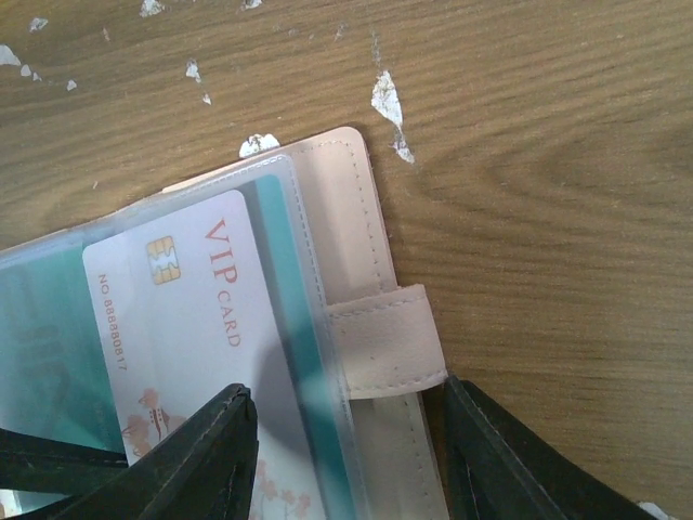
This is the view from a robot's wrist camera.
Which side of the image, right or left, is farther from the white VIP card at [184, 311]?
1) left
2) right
2)
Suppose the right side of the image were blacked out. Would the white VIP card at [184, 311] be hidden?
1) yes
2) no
2)
